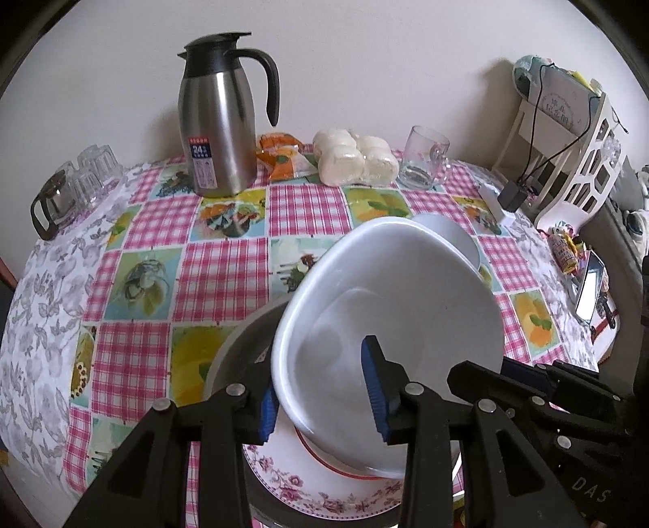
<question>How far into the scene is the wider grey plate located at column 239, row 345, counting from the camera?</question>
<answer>about 19.2 centimetres</answer>
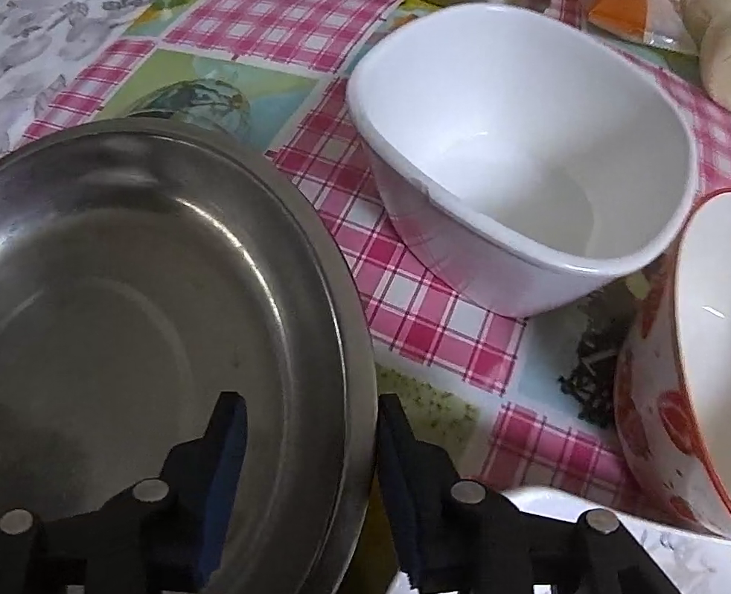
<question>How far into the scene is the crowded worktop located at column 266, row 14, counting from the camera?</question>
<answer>about 24.5 centimetres</answer>
